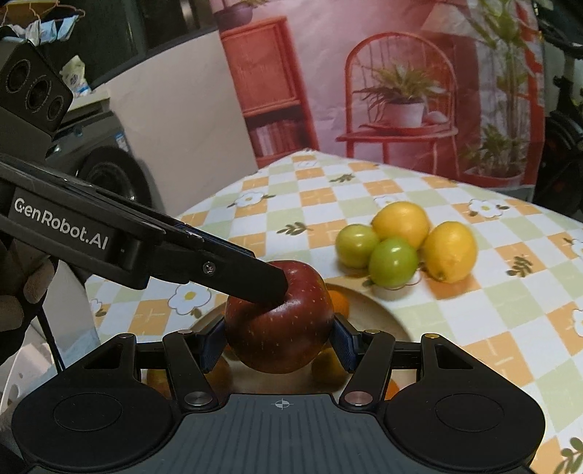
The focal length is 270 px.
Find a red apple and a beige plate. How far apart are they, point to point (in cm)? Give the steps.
Red apple: pixel (280, 340), depth ≈ 11.2 cm
Beige plate: pixel (367, 315), depth ≈ 21.1 cm
Offset in the image plane ≈ 7.3 cm
Depth offset = 21.1 − 11.2 = 9.9 cm
Distance = √(offset in the image plane² + depth offset²) = √(7.3² + 9.9²) = 12.3 cm
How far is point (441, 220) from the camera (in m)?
0.313
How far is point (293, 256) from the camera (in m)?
0.322
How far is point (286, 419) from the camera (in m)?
0.050
